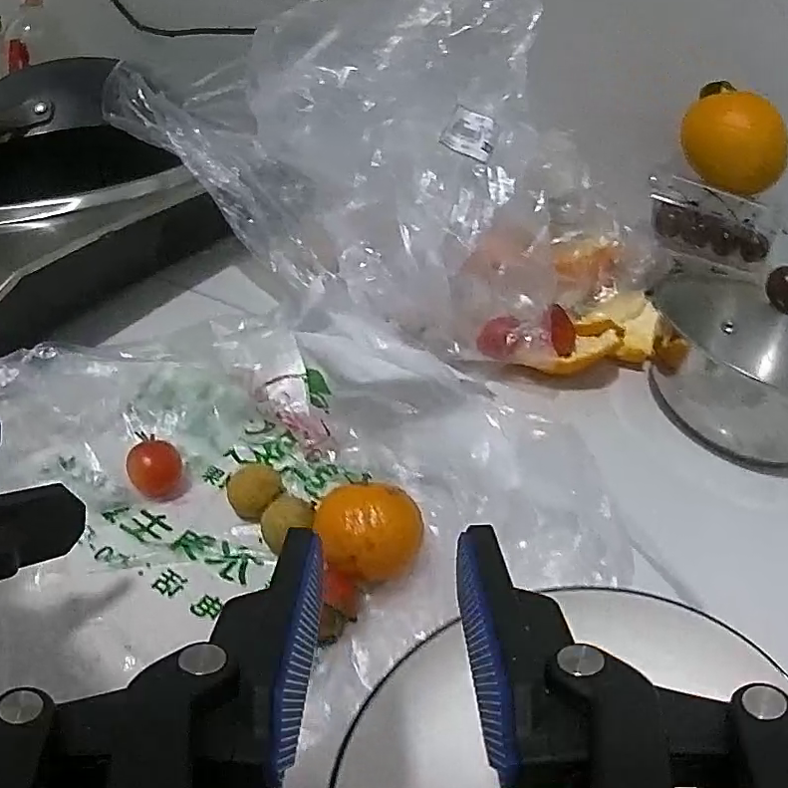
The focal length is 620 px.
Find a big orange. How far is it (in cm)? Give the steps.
Pixel: (367, 524)
Edge pixels: (369, 483), (369, 581)
Size in pixels = 581 − 483 = 98 px
Physical size ≈ 3.9 cm
Depth = focal length × physical size ÷ size in pixels = 620 × 3.9 ÷ 98 = 24.7 cm
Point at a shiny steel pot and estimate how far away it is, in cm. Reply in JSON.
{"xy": [771, 385], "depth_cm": 29.3}
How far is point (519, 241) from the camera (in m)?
0.370
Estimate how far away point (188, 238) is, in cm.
49.2
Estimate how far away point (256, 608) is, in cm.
9.3
